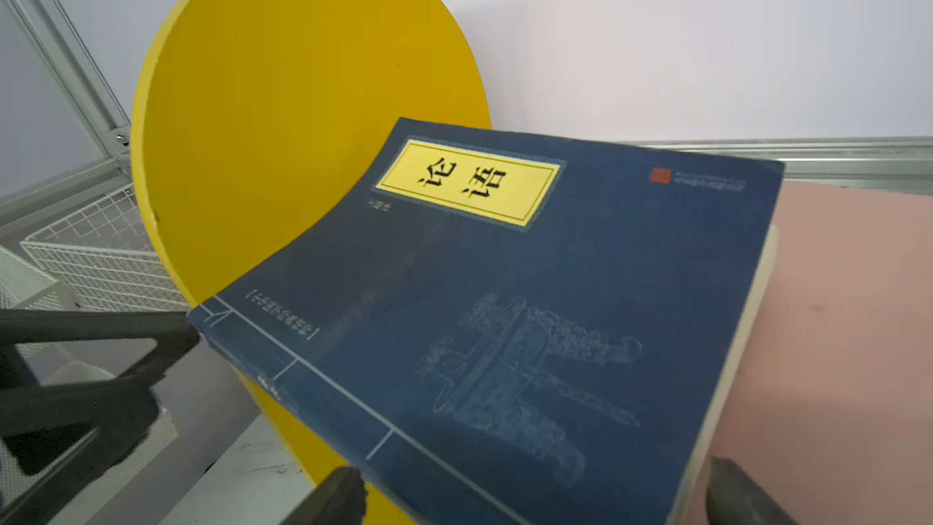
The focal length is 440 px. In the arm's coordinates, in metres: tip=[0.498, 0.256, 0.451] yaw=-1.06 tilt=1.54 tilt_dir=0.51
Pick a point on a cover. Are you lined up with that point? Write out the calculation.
Cover: pixel (491, 326)
Going straight down, the gripper lands at: (524, 491)
Gap right in the picture ≈ -0.009 m
Gap up in the picture ≈ 0.044 m
Picture right, in the arm's axes = (cos(yaw), sin(yaw)) = (cos(-1.06), sin(-1.06)) = (0.489, -0.872)
Picture up, in the arm's axes = (-sin(yaw), cos(yaw)) = (0.872, 0.489)
Move = gap right · picture right + gap up · picture up = -0.009 · (0.489, -0.872) + 0.044 · (0.872, 0.489) = (0.034, 0.029) m
Target = tip + move = (0.498, 0.256) + (0.034, 0.029) = (0.532, 0.285) m
Length of the move = √(0.034² + 0.029²) = 0.045 m
Lined up (within 0.02 m)? 0.045 ≥ 0.02, so no
